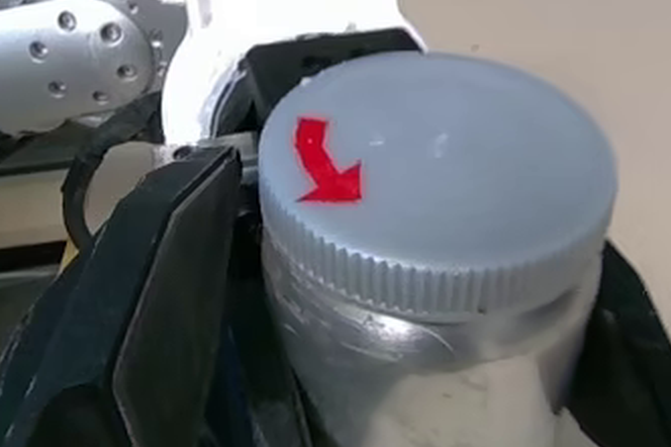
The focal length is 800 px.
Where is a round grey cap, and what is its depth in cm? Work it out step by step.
Position in the image: (439, 189)
Edges: (259, 169), (613, 204)
Apparent size = √((613 − 259)² + (204 − 169)²) = 356 px
Physical size ≈ 5.0 cm
Distance from the camera = focal length × physical size / apparent size = 800 × 5.0 / 356 = 11.2 cm
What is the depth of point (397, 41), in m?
0.19
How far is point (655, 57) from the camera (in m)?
0.51
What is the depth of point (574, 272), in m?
0.10
